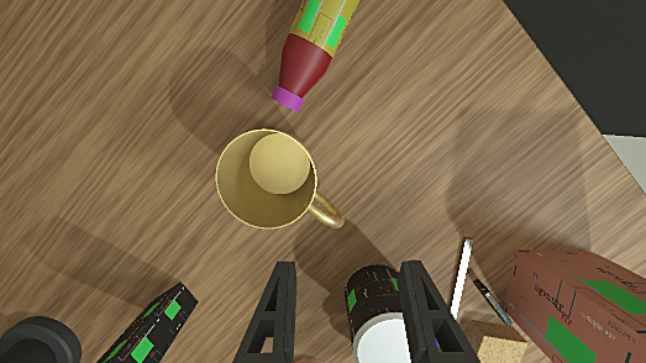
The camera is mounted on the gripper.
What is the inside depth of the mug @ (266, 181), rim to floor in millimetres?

about 96 millimetres

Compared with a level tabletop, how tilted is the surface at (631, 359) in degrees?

about 90 deg

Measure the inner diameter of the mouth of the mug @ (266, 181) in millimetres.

about 79 millimetres

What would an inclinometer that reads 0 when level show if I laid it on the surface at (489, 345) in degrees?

about 1 deg

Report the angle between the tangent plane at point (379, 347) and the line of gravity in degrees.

about 90 deg

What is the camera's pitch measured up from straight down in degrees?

about 11 deg

